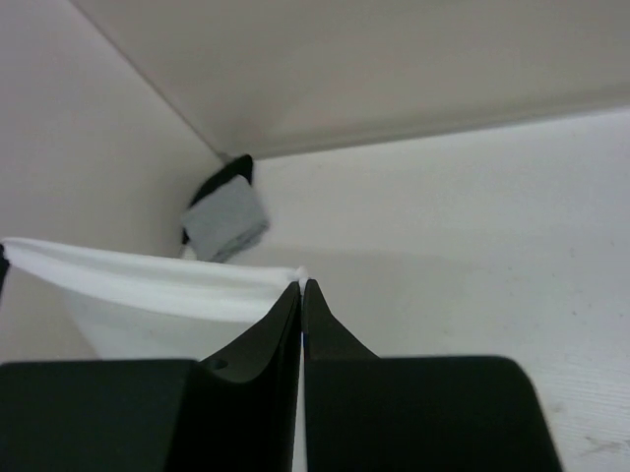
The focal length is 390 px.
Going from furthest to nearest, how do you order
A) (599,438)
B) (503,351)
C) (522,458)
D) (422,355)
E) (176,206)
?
(176,206) > (422,355) > (503,351) > (599,438) > (522,458)

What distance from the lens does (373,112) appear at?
2.467 feet

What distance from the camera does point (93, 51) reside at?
30.57 inches

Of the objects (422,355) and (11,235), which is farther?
(11,235)

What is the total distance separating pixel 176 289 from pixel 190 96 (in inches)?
30.48

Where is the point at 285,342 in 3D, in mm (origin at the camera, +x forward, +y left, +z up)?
(91, 7, -24)

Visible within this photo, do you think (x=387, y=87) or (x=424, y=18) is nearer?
(x=424, y=18)

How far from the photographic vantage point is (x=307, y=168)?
2.748ft

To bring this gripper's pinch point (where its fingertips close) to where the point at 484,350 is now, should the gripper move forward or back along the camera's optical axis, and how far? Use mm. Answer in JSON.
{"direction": "forward", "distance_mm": 337}

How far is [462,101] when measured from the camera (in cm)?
66.8

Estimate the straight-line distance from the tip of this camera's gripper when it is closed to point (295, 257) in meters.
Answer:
0.57

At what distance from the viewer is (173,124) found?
0.95m

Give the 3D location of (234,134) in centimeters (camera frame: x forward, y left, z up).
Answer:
(95.1, 20.2, 25.9)

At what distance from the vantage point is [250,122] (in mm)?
892

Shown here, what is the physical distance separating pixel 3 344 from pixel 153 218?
1.215ft

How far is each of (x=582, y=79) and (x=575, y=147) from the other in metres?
0.10

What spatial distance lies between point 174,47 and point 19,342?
2.020ft

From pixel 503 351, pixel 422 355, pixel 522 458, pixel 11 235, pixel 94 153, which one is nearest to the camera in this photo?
pixel 522 458

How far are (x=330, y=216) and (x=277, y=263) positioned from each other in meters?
0.13

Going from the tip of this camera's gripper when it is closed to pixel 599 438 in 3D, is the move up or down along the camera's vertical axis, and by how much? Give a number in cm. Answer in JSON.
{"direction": "down", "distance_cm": 18.4}

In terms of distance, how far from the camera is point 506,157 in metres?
0.62

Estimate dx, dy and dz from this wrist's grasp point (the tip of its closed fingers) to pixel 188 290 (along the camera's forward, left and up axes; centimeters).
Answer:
(6.3, 6.6, -0.9)

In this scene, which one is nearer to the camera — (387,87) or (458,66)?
(458,66)

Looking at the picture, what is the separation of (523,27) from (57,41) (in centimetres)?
80.1

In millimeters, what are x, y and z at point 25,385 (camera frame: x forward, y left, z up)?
(33, 25, -13)

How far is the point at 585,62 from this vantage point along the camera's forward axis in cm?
54.8

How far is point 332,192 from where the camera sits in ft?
2.51
